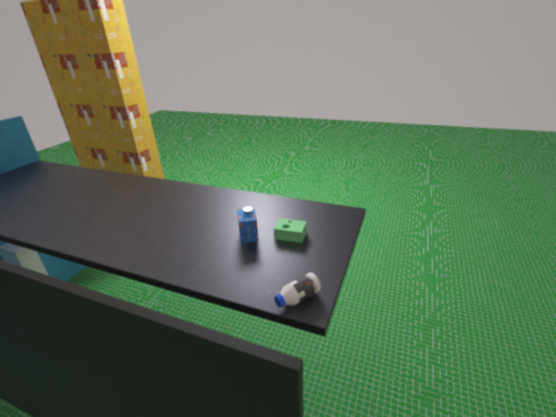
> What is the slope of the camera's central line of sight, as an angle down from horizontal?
29°
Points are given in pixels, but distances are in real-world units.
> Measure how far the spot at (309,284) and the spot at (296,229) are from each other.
25.2 centimetres
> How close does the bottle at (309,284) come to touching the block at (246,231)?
24.6 centimetres
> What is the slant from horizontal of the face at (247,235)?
90°
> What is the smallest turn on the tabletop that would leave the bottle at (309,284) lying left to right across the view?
35°
